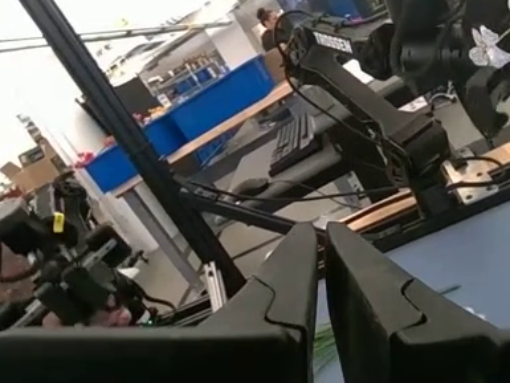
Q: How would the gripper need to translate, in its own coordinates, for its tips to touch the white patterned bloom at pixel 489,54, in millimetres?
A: 179 mm to the right, 18 mm up and 304 mm forward
